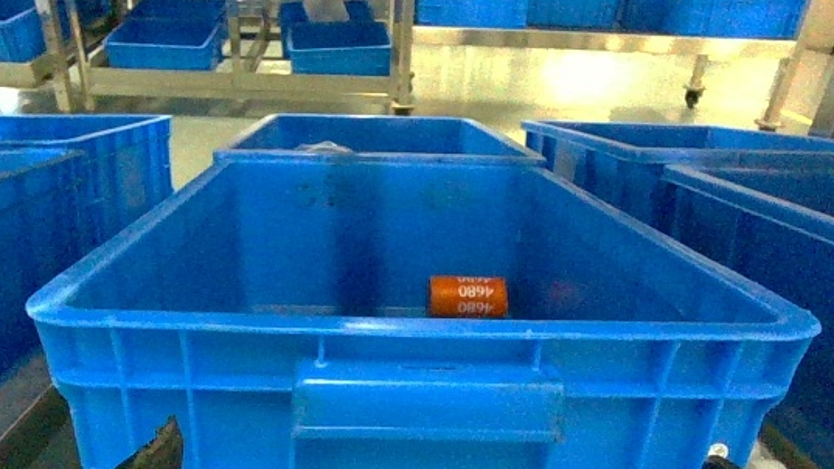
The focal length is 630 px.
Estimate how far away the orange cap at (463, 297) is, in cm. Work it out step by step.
Actual size ≈ 7.8 cm
Endpoints: (429, 297), (507, 297)
Apparent size = 507 − 429 = 78 px
Distance from the camera = focal length × actual size / apparent size = 630 × 7.8 / 78 = 63.0 cm
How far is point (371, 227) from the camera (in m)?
0.64
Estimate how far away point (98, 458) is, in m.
0.27
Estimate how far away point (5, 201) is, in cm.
51.4
